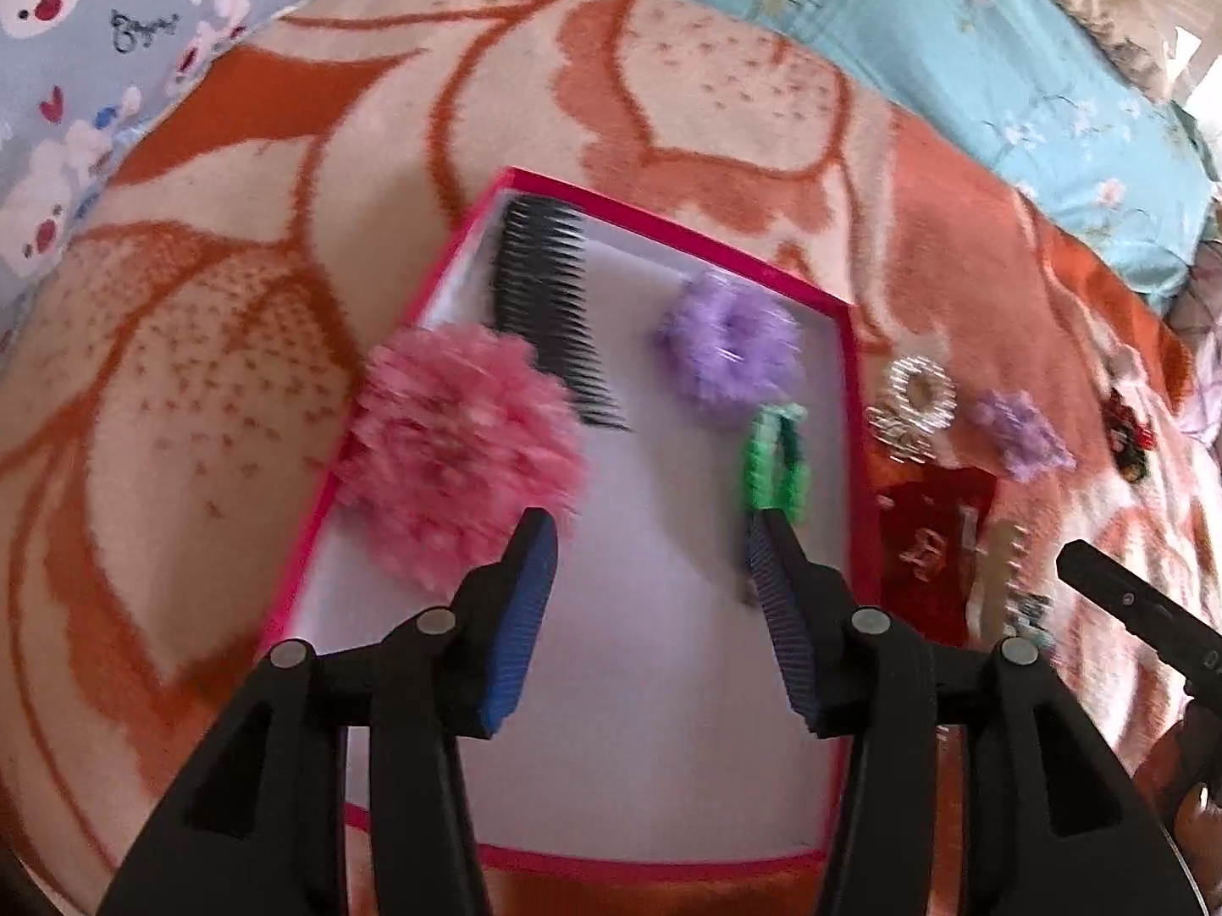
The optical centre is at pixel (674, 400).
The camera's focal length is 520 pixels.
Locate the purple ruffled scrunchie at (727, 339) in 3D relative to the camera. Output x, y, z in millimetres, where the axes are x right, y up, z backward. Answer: 34, 22, -237
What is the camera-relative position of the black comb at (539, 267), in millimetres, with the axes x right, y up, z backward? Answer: -53, 57, -240
